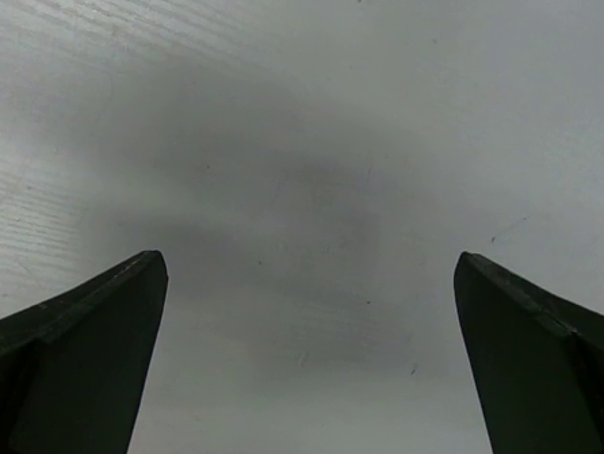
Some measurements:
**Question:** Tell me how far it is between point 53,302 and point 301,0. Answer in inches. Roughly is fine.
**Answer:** Somewhere around 5 in.

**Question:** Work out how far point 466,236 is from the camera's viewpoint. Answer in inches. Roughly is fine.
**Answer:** 9 in, roughly.

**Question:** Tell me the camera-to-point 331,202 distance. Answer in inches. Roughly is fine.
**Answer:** Roughly 8 in from the viewpoint.

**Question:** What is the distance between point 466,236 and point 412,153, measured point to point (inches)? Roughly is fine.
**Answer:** Roughly 2 in in a straight line.

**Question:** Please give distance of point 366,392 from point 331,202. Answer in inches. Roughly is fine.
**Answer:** It's about 4 in.

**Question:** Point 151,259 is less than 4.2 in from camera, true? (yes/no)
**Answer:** No.

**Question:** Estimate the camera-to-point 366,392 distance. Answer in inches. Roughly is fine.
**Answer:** Point 366,392 sits about 9 in away.

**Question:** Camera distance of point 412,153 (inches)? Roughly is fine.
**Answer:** Close to 8 in.

